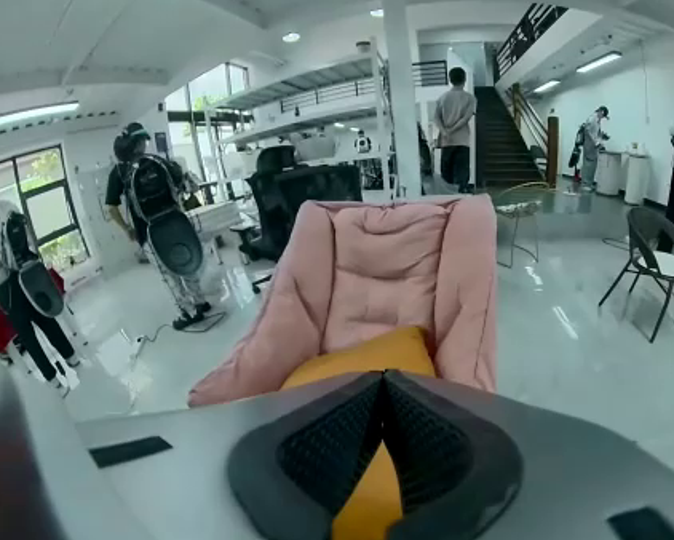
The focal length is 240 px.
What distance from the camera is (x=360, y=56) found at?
1557 mm

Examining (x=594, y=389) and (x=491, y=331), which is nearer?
(x=491, y=331)

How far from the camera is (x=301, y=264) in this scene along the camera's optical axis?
30.31 inches

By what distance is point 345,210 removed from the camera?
800mm

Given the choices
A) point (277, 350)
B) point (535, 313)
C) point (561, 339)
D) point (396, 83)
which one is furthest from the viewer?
point (396, 83)

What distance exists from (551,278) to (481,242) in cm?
168.3

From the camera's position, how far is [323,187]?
1314 millimetres

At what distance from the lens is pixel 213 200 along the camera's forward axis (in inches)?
233.41

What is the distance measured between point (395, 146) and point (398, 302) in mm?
2015

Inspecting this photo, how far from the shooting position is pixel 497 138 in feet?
12.64

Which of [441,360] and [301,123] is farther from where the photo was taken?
[301,123]

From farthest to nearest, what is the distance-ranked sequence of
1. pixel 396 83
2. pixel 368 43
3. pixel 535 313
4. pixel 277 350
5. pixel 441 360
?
pixel 396 83 > pixel 368 43 > pixel 535 313 > pixel 277 350 > pixel 441 360

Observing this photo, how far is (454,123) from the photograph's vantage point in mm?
2150

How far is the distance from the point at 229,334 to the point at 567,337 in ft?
7.27

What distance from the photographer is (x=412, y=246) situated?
26.23 inches

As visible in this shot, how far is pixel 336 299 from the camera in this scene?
0.78 metres

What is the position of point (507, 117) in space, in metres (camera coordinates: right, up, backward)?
(3.614, 3.377, -3.901)

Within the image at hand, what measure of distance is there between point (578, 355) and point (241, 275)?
9.752 feet

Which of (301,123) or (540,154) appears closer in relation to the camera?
(301,123)

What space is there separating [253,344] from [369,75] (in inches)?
100.39

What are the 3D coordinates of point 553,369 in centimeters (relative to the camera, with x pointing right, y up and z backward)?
(106.8, -53.8, -89.1)

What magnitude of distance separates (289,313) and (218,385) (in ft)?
0.91

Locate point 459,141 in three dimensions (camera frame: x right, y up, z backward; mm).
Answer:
(1293, 1413, -2211)
